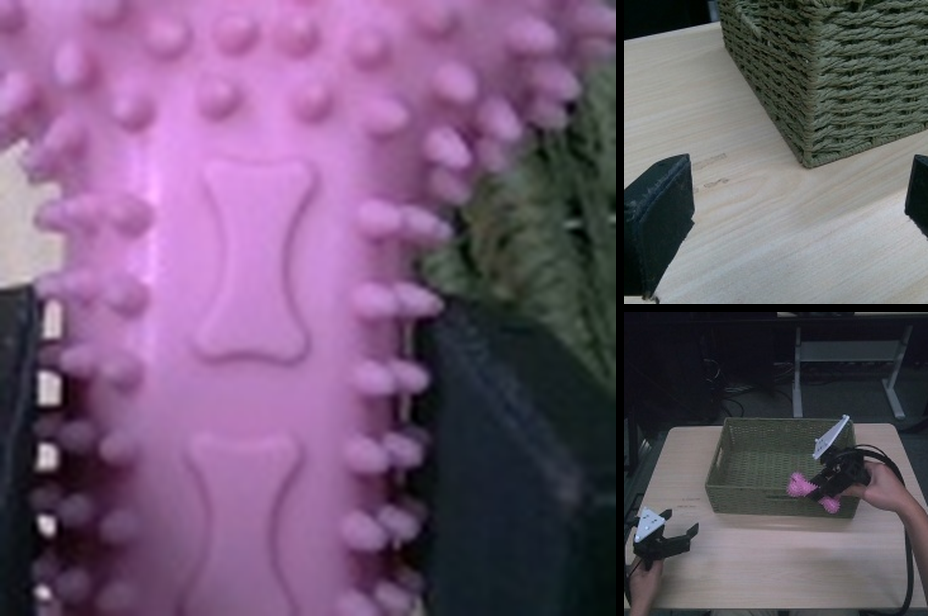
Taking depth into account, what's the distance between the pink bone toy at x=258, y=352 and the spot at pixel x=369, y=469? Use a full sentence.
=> distance from the pink bone toy at x=258, y=352 to the spot at pixel x=369, y=469 is roughly 1.1 cm
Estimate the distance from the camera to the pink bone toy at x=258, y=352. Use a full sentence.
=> Looking through the camera, the pink bone toy at x=258, y=352 is about 7.9 cm away.
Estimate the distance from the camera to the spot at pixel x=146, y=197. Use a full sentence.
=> The spot at pixel x=146, y=197 has a depth from the camera of 8.0 cm.
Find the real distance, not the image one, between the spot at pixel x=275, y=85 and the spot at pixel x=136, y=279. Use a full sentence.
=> The Euclidean distance from the spot at pixel x=275, y=85 to the spot at pixel x=136, y=279 measures 1.6 cm.
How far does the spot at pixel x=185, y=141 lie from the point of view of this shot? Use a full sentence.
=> Along the camera's viewing axis, the spot at pixel x=185, y=141 is 8.0 cm out.
